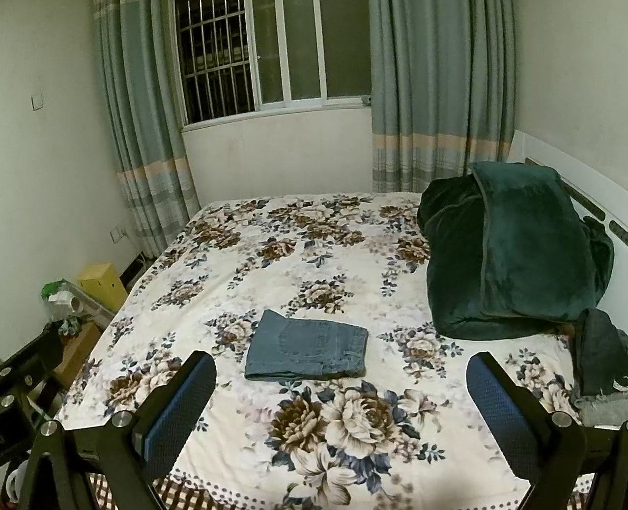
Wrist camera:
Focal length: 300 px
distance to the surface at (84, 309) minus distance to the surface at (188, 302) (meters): 0.36
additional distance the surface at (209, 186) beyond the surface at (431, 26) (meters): 0.96
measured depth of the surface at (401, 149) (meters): 1.86
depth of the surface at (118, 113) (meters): 1.90
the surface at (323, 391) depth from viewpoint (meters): 0.81
